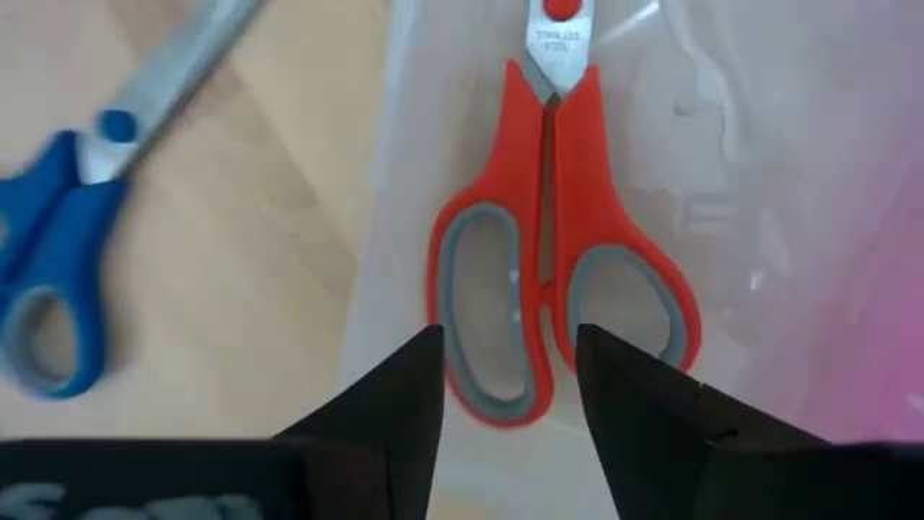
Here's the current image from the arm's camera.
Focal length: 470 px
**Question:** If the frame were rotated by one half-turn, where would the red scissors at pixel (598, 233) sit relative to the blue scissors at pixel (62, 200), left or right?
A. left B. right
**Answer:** A

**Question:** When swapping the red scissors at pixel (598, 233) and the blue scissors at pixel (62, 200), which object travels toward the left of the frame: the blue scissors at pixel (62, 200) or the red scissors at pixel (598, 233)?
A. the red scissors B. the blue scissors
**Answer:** A

